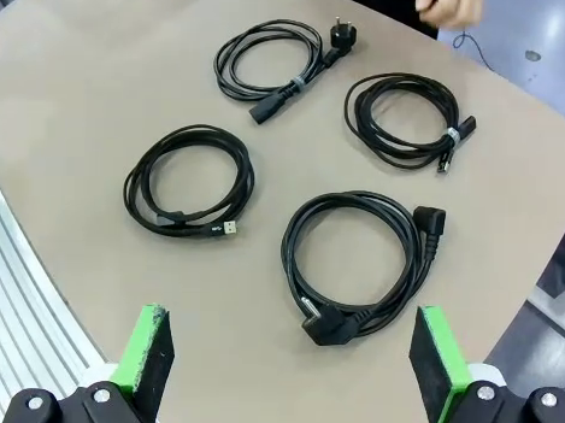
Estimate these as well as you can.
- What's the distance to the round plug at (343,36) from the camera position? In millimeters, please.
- Around 557mm.
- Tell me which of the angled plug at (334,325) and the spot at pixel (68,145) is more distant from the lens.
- The spot at pixel (68,145).
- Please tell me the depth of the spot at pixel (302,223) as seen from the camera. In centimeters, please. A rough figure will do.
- The depth is 46cm.
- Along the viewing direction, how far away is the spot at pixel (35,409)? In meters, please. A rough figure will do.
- Close to 0.08m.
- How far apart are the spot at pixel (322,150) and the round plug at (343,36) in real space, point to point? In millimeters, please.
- I get 175mm.
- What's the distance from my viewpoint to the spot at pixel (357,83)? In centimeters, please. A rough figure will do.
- I'd estimate 54cm.
